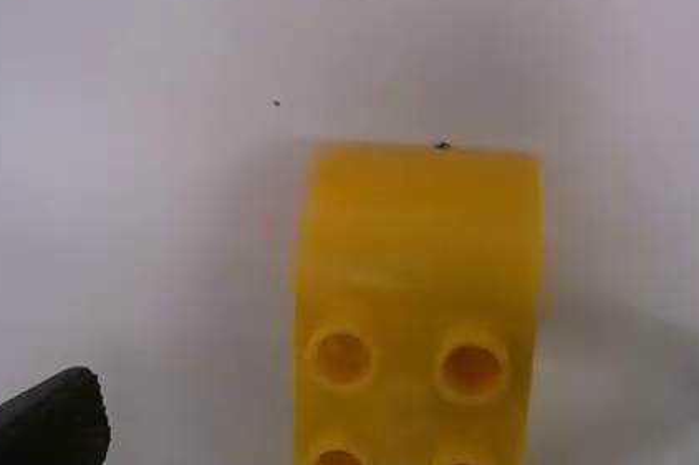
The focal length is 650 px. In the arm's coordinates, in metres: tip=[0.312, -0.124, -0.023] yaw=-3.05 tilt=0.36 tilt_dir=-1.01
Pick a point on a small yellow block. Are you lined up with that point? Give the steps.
Small yellow block: at (418, 310)
Where the gripper would land: (416, 401)
Offset right in the image ≈ 0.003 m
Offset up in the image ≈ 0.019 m
Image right, in the arm's axes = (cos(yaw), sin(yaw)) = (cos(-3.05), sin(-3.05)) = (-0.996, -0.091)
Image up, in the arm's axes = (-sin(yaw), cos(yaw)) = (0.091, -0.996)
Move = offset right × image right + offset up × image up = 0.003 × (-0.996, -0.091) + 0.019 × (0.091, -0.996) = (-0.001, -0.019) m
Goal = tip + move = (0.312, -0.124) + (-0.001, -0.019) = (0.311, -0.143) m
Distance to move = √((-0.001)² + (-0.019)²) = 0.019 m
Lined up (within 0.02 m)? 0.019 < 0.02, so yes
